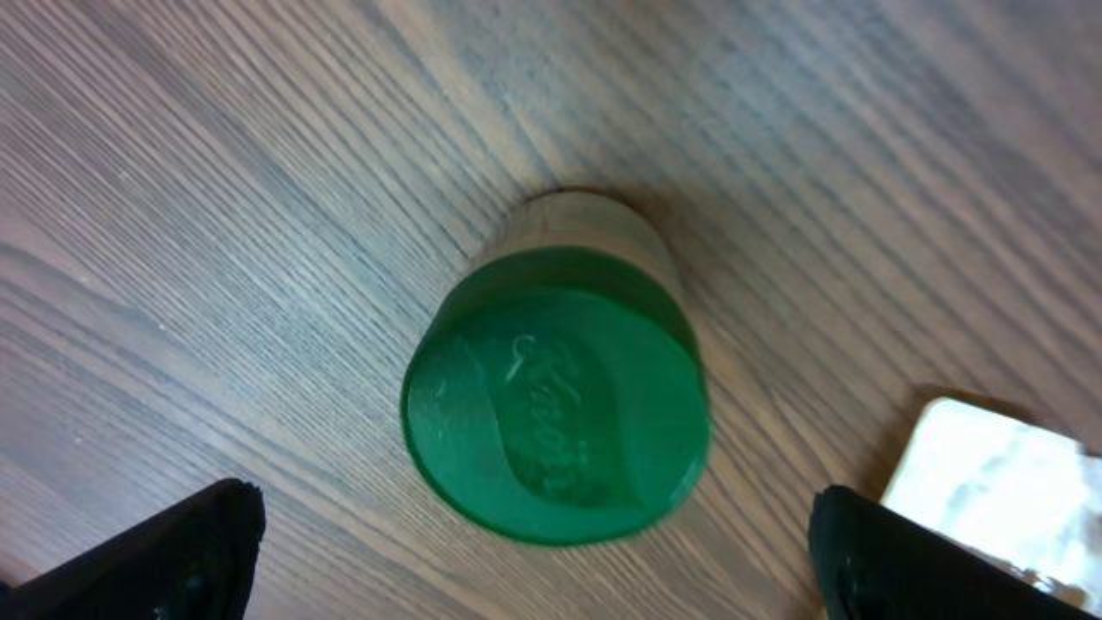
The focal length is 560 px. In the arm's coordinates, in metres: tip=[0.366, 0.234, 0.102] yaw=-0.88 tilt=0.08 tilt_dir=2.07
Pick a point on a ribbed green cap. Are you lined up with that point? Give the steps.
Ribbed green cap: at (557, 403)
Spot straight below the gripper: (554, 435)
Offset right in the picture ≈ 0.001 m
Offset up in the picture ≈ 0.007 m
Picture right, in the arm's axes = (cos(yaw), sin(yaw)) = (cos(-0.88), sin(-0.88)) = (0.637, -0.771)
Picture up, in the arm's axes = (-sin(yaw), cos(yaw)) = (0.771, 0.637)
Move = offset right · picture right + offset up · picture up = 0.001 · (0.637, -0.771) + 0.007 · (0.771, 0.637) = (0.006, 0.004) m
Target = tip + move = (0.366, 0.234) + (0.006, 0.004) = (0.372, 0.238) m
Distance to move = √(0.006² + 0.004²) = 0.007 m
Lined up (within 0.02 m)? 0.007 < 0.02, so yes
